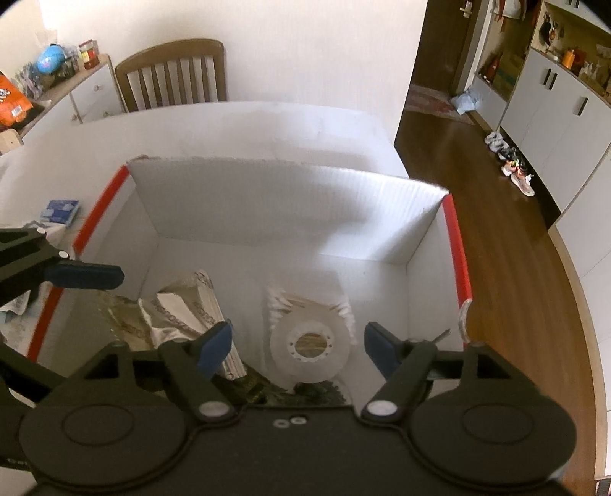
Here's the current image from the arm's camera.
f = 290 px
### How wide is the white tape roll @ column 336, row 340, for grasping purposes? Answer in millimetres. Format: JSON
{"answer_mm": 57}

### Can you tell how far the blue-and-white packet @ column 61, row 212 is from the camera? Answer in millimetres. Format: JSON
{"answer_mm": 275}

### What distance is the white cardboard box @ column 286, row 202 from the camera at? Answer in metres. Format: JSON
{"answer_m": 0.210}

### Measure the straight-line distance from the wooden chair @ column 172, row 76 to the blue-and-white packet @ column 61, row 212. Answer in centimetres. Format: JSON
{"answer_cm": 81.1}

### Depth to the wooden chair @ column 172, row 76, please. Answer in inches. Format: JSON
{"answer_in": 31.4}

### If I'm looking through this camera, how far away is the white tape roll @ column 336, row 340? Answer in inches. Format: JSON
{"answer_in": 7.8}

